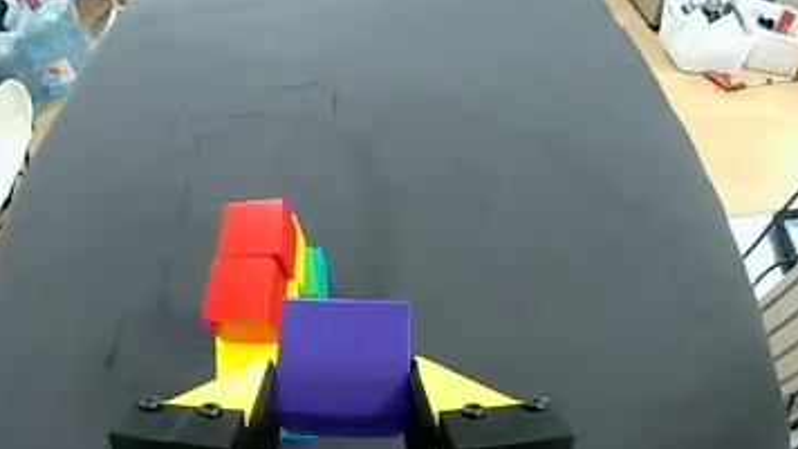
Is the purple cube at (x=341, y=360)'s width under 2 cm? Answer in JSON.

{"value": false}

